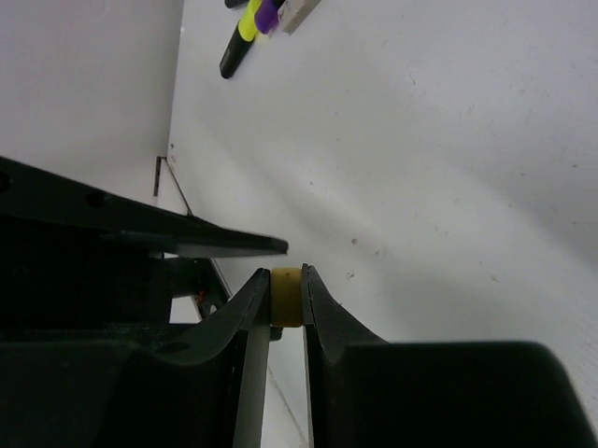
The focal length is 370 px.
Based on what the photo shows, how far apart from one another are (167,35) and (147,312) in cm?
60.5

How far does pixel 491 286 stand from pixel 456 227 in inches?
1.41

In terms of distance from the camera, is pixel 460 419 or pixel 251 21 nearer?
pixel 460 419

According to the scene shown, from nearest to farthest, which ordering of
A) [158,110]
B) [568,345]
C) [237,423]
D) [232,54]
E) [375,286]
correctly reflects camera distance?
1. [237,423]
2. [568,345]
3. [375,286]
4. [232,54]
5. [158,110]

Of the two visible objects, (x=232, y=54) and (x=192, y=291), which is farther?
(x=192, y=291)

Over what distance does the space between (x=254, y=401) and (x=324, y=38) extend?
0.28 metres

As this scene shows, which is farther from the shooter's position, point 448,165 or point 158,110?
point 158,110

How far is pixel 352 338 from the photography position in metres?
0.08

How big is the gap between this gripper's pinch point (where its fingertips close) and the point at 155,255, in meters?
0.08

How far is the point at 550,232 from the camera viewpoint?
163 mm

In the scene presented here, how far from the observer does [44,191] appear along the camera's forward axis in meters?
0.15

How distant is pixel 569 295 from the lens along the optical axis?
0.520 ft

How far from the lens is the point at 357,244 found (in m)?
0.27

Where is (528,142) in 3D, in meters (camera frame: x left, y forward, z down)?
(-0.105, 0.169, -0.039)

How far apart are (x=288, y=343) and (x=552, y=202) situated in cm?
27.4

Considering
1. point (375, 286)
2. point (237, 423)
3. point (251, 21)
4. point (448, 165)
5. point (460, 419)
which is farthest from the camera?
point (251, 21)

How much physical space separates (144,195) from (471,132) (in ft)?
2.40

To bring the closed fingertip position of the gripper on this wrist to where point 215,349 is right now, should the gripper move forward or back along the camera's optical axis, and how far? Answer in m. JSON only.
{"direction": "back", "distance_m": 0.079}

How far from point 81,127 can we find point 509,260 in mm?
713

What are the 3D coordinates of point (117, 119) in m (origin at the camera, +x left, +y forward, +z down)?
(0.338, 0.676, -0.199)

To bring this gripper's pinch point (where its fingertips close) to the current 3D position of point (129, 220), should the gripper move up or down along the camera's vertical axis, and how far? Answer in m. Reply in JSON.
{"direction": "up", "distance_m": 0.022}

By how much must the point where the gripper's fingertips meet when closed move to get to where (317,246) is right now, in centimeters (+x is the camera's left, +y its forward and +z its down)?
(-1.9, 16.7, -0.2)

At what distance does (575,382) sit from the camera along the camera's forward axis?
0.16 meters

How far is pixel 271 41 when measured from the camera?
0.36 metres

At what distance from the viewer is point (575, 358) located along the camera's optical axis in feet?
0.52

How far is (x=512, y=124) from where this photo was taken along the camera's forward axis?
174 mm

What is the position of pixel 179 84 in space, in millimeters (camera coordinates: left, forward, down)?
(206, 627, -243)
